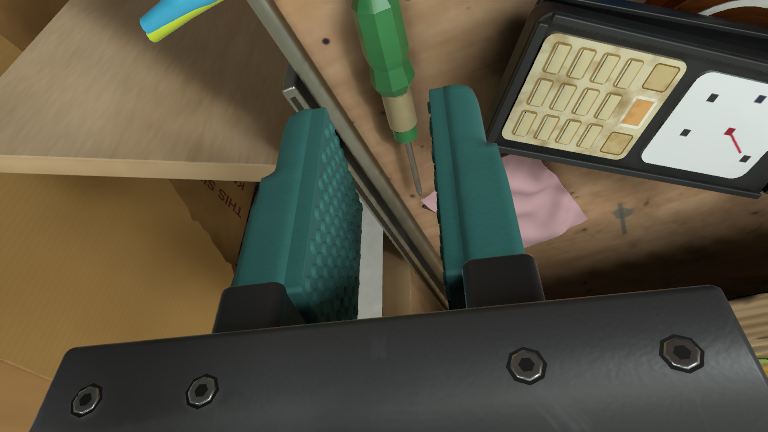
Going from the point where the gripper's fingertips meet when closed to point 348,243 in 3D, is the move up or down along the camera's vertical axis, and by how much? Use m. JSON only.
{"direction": "down", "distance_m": 0.023}

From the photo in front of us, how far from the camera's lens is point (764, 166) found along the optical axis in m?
0.17

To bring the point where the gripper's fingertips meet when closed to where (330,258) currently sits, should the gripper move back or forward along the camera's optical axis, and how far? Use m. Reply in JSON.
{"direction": "back", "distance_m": 0.027}

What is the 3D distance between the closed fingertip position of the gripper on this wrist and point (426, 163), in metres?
0.08

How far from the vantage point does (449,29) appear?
0.16m

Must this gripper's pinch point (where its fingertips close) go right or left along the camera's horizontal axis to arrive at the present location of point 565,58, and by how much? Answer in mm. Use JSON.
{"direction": "right", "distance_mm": 49}

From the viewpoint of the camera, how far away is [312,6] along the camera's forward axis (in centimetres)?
15.6

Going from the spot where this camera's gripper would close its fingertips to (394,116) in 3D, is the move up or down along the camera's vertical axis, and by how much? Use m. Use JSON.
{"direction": "up", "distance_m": 0.019}

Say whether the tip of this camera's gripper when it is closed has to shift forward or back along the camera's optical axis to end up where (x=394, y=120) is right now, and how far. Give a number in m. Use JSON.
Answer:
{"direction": "forward", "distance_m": 0.046}

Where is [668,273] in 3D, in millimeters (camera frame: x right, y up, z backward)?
(154, -31, -267)

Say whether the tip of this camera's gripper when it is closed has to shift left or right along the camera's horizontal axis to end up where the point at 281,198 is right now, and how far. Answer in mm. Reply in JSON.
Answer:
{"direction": "left", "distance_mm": 22}

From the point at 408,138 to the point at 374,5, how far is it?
0.05 meters

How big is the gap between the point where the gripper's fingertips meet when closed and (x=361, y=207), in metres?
0.02

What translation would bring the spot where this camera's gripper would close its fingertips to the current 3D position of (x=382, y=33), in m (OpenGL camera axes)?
(-0.002, 0.039, -0.018)

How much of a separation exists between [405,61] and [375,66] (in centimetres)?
1.0

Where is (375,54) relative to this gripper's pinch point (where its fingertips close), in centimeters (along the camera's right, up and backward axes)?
(-0.5, 3.4, -2.4)

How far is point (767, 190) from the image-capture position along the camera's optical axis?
0.574ft

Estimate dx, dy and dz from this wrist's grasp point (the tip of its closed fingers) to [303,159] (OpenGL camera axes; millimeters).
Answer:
(-19, -4, 24)

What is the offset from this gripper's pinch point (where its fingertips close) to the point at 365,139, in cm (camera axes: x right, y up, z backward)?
(-0.9, 1.5, -6.7)
